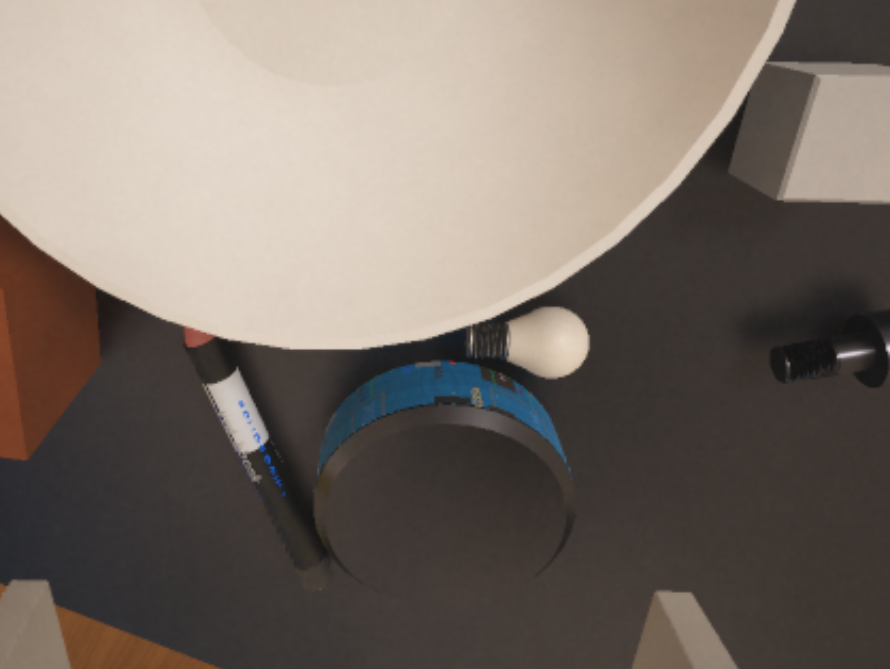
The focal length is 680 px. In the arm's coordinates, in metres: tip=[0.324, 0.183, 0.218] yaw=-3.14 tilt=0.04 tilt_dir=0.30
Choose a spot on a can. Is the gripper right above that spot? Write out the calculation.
Can: pixel (443, 484)
Where the gripper would land: (372, 282)
Offset right in the picture ~ 0.024 m
Offset up in the picture ~ -0.052 m
Picture right, in the arm's axes = (cos(yaw), sin(yaw)) = (cos(-3.14), sin(-3.14)) = (-1.000, -0.002)
Picture up, in the arm's axes = (-sin(yaw), cos(yaw)) = (0.002, -1.000)
Move = offset right * picture right + offset up * picture up = 0.024 * (-1.000, -0.002) + (-0.052) * (0.002, -1.000) = (-0.024, 0.052) m
Target = tip + move = (0.324, 0.183) + (-0.024, 0.052) = (0.300, 0.235) m
Length of the move = sqrt((-0.024)**2 + 0.052**2) = 0.057 m
Lined up (within 0.02 m)? 0.057 >= 0.02, so no
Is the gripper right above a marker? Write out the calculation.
Marker: pixel (258, 454)
Where the gripper would land: (372, 282)
Offset right in the picture ~ -0.038 m
Offset up in the picture ~ -0.062 m
Picture right, in the arm's axes = (cos(yaw), sin(yaw)) = (cos(-3.14), sin(-3.14)) = (-1.000, -0.002)
Picture up, in the arm's axes = (-sin(yaw), cos(yaw)) = (0.002, -1.000)
Move = offset right * picture right + offset up * picture up = -0.038 * (-1.000, -0.002) + (-0.062) * (0.002, -1.000) = (0.038, 0.062) m
Target = tip + move = (0.324, 0.183) + (0.038, 0.062) = (0.362, 0.245) m
Length of the move = sqrt(0.038**2 + 0.062**2) = 0.073 m
Lined up (within 0.02 m)? 0.073 >= 0.02, so no
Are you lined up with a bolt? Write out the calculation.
Bolt: pixel (844, 354)
Where the gripper would land: (372, 282)
Offset right in the picture ~ 0.142 m
Offset up in the picture ~ -0.011 m
Picture right, in the arm's axes = (cos(yaw), sin(yaw)) = (cos(-3.14), sin(-3.14)) = (-1.000, -0.002)
Picture up, in the arm's axes = (-sin(yaw), cos(yaw)) = (0.002, -1.000)
Move = offset right * picture right + offset up * picture up = 0.142 * (-1.000, -0.002) + (-0.011) * (0.002, -1.000) = (-0.142, 0.011) m
Target = tip + move = (0.324, 0.183) + (-0.142, 0.011) = (0.182, 0.194) m
Length of the move = sqrt((-0.142)**2 + 0.011**2) = 0.142 m
Lined up (within 0.02 m)? 0.142 >= 0.02, so no
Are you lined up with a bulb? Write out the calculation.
Bulb: pixel (533, 341)
Where the gripper would land: (372, 282)
Offset right in the picture ~ 0.049 m
Offset up in the picture ~ -0.010 m
Picture right, in the arm's axes = (cos(yaw), sin(yaw)) = (cos(-3.14), sin(-3.14)) = (-1.000, -0.002)
Picture up, in the arm's axes = (-sin(yaw), cos(yaw)) = (0.002, -1.000)
Move = offset right * picture right + offset up * picture up = 0.049 * (-1.000, -0.002) + (-0.010) * (0.002, -1.000) = (-0.049, 0.010) m
Target = tip + move = (0.324, 0.183) + (-0.049, 0.010) = (0.275, 0.193) m
Length of the move = sqrt((-0.049)**2 + 0.010**2) = 0.050 m
Lined up (within 0.02 m)? 0.050 >= 0.02, so no
